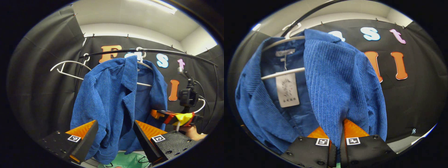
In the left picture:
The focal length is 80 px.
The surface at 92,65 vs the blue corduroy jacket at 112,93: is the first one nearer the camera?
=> No
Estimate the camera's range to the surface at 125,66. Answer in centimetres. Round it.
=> 22 centimetres
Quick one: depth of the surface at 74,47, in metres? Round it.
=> 0.74 metres
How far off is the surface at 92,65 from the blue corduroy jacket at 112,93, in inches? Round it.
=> 29 inches
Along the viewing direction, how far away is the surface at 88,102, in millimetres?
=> 158 millimetres
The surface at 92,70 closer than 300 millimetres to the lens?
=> Yes
